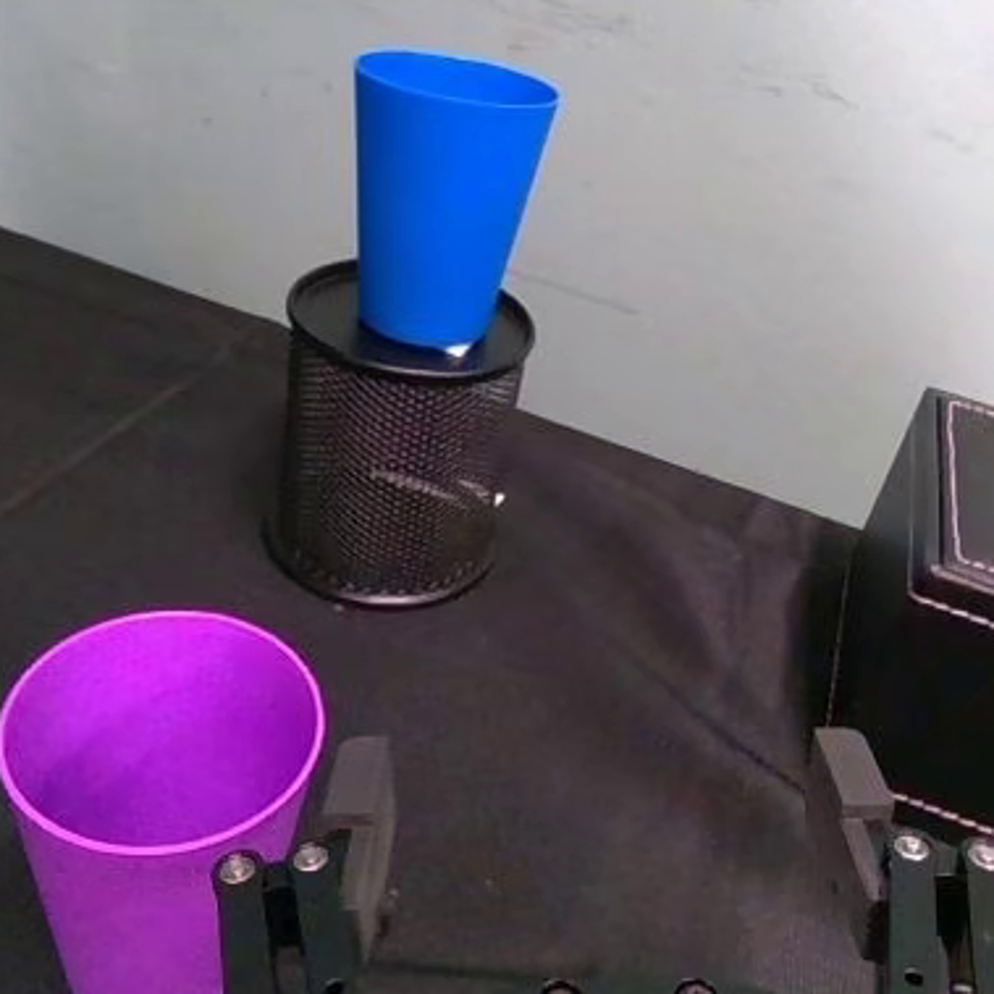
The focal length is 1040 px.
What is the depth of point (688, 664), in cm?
37.1
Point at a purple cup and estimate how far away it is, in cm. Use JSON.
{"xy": [163, 733], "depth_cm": 24.4}
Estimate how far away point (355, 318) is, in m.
0.35
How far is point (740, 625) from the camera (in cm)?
39.5
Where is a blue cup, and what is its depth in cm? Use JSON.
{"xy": [455, 129], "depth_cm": 29.4}
